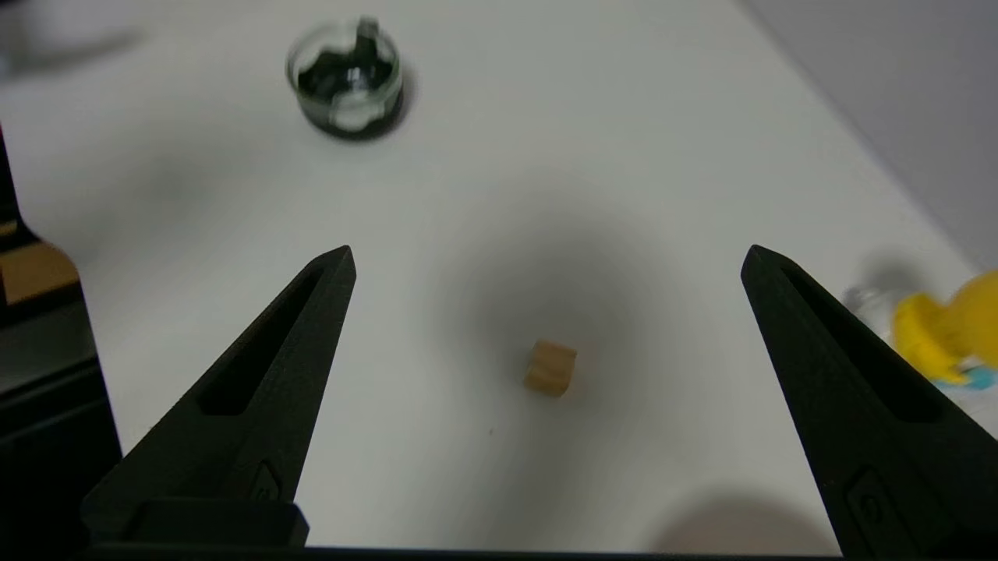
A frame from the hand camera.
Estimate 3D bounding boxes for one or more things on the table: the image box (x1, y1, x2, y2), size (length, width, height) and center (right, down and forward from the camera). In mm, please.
1. small wooden cube: [524, 340, 577, 397]; [28, 25, 27]; [30, 56, 313] mm
2. clear glass bowl: [285, 18, 403, 139]; [81, 76, 49]; [-109, -142, 372] mm

